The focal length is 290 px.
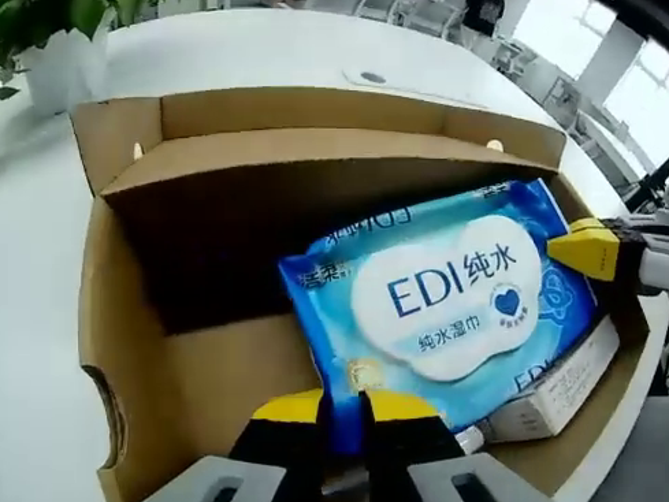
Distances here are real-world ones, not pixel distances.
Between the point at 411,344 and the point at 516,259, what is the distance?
0.075m

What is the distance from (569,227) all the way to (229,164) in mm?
190

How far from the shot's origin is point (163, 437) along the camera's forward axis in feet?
0.256

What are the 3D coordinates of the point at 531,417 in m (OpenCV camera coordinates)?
(0.095, 0.080, 0.098)

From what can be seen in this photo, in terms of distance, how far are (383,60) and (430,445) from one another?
57.5 cm

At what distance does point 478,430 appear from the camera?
0.420 ft

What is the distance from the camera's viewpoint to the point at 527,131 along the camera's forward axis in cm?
20.2

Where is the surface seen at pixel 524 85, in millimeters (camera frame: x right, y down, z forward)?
(3110, -2813, 3452)

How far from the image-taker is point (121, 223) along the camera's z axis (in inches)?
3.55

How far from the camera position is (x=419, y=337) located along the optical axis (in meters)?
0.122

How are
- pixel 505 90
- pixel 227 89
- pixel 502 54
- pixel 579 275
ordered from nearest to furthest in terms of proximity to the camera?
pixel 579 275
pixel 227 89
pixel 505 90
pixel 502 54

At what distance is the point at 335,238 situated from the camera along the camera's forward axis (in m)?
0.136

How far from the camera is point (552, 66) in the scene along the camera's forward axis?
3.019 meters

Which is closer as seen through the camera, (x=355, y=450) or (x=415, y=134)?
(x=355, y=450)

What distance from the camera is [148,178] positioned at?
0.299 feet

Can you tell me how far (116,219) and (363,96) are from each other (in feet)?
0.765

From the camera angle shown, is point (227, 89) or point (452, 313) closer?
point (452, 313)

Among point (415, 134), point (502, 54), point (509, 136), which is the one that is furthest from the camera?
point (502, 54)

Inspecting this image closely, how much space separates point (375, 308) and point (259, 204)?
68mm

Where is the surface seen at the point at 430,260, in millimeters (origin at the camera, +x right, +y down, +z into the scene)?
(46, 4, 135)

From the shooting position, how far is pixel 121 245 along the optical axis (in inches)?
3.52

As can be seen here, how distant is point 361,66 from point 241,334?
0.449 m

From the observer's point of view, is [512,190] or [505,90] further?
[505,90]
